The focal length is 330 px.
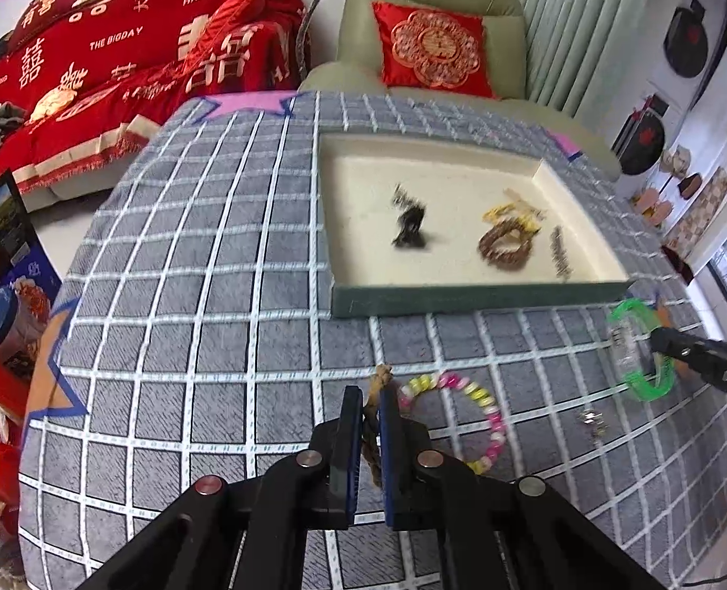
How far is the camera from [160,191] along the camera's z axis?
27.6 cm

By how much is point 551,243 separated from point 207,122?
46.3cm

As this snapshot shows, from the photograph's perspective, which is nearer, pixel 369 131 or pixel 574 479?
pixel 574 479

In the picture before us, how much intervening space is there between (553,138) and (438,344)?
589mm

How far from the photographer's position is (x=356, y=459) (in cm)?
7.7

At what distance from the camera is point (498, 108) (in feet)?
2.82

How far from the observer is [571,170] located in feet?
1.46

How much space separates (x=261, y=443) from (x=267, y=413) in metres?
0.02

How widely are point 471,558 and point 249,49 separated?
0.96m

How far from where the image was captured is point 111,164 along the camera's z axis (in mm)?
773

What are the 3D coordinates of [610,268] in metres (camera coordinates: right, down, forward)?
(0.258, -0.031, 0.268)

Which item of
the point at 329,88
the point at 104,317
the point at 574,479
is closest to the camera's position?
the point at 574,479

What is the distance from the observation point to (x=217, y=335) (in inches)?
7.67

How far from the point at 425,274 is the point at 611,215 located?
376 mm

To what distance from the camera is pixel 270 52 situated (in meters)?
0.67

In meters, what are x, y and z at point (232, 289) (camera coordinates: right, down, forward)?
(-0.092, -0.004, 0.217)

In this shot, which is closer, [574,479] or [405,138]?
[574,479]

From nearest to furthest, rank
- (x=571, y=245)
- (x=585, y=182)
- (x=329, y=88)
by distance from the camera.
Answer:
(x=571, y=245), (x=585, y=182), (x=329, y=88)

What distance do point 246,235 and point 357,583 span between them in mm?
253

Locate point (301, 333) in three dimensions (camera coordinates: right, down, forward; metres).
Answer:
(-0.039, 0.024, 0.204)

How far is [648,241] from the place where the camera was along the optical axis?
14.43 inches

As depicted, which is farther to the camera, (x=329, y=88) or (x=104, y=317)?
(x=329, y=88)

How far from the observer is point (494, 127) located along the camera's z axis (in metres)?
0.48
